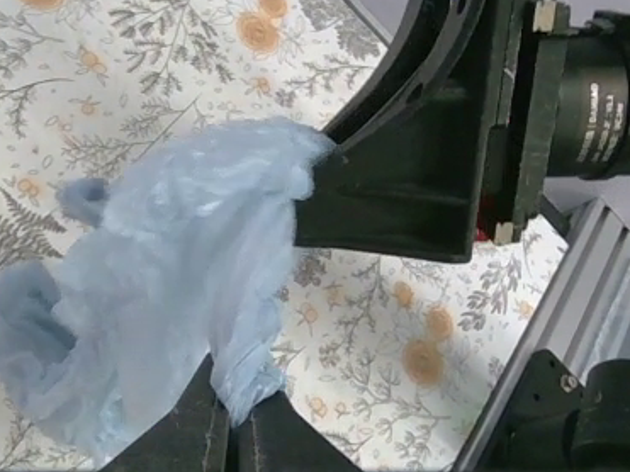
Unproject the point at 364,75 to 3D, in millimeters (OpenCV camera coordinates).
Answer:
(42, -143, 666)

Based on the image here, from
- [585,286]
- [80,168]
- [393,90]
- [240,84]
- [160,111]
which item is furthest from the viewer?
[585,286]

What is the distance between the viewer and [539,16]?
24.5cm

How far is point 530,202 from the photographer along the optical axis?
276 millimetres

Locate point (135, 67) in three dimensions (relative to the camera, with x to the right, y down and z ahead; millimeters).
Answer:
(-134, -125, 537)

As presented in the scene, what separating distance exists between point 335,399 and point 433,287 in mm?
144

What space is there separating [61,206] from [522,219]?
305 millimetres

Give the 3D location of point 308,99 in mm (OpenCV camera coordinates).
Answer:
(-7, -114, 618)

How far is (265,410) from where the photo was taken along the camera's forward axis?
10.8cm

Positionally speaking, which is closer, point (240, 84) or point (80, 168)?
point (80, 168)

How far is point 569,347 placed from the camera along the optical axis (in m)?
0.669

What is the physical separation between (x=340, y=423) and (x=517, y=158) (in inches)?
11.71

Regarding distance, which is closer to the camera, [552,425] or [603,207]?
[552,425]

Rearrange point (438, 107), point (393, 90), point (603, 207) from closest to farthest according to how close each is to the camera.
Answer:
point (438, 107)
point (393, 90)
point (603, 207)

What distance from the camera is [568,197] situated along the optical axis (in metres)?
0.779

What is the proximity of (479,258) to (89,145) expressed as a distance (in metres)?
0.349

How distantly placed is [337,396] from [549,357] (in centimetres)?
21.6

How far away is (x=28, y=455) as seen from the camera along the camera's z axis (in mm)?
395

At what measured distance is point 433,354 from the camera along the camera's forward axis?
583 mm

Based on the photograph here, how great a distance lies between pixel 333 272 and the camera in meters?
0.563

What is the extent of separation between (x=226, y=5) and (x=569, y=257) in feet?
1.299

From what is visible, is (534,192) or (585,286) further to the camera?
(585,286)

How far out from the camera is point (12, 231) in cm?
44.0
